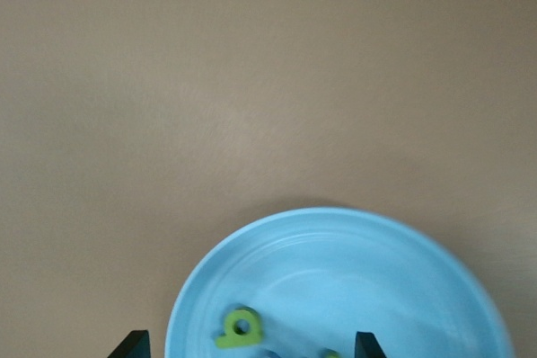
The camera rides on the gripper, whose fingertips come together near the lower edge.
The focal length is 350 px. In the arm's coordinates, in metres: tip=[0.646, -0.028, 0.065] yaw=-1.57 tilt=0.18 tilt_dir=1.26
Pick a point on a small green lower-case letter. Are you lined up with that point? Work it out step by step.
Small green lower-case letter: at (242, 324)
Spot straight below the gripper: (275, 311)
Gap right in the picture ≈ -0.022 m
Gap up in the picture ≈ -0.009 m
Picture right, in the arm's axes = (cos(yaw), sin(yaw)) = (cos(-1.57), sin(-1.57)) = (0.001, -1.000)
Picture up, in the arm's axes = (-sin(yaw), cos(yaw)) = (1.000, 0.001)
Move = gap right * picture right + gap up * picture up = -0.022 * (0.001, -1.000) + (-0.009) * (1.000, 0.001) = (-0.009, 0.022) m
New position = tip + move = (0.646, -0.028) + (-0.009, 0.022) = (0.637, -0.006) m
Distance to move = sqrt((-0.009)^2 + 0.022^2) = 0.024 m
Lined up (within 0.02 m)? 0.024 >= 0.02, so no
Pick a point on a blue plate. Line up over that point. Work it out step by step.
Blue plate: at (326, 274)
Spot straight below the gripper: (275, 311)
Gap right in the picture ≈ 0.034 m
Gap up in the picture ≈ 0.025 m
Picture right, in the arm's axes = (cos(yaw), sin(yaw)) = (cos(-1.57), sin(-1.57)) = (0.001, -1.000)
Picture up, in the arm's axes = (-sin(yaw), cos(yaw)) = (1.000, 0.001)
Move = gap right * picture right + gap up * picture up = 0.034 * (0.001, -1.000) + 0.025 * (1.000, 0.001) = (0.025, -0.034) m
New position = tip + move = (0.646, -0.028) + (0.025, -0.034) = (0.671, -0.062) m
Distance to move = sqrt(0.025^2 + (-0.034)^2) = 0.042 m
Lined up before the move (within 0.02 m)? 0.042 >= 0.02, so no
